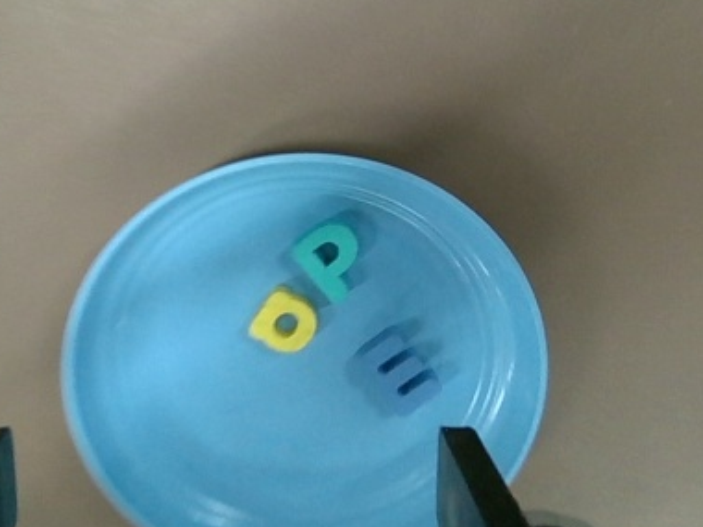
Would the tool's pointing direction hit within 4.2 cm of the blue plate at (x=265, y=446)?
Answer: Nope
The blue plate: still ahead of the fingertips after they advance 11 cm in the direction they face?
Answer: Yep
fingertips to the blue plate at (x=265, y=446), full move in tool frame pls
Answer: Right by 0.6 cm, down by 7.6 cm and forward by 15.4 cm
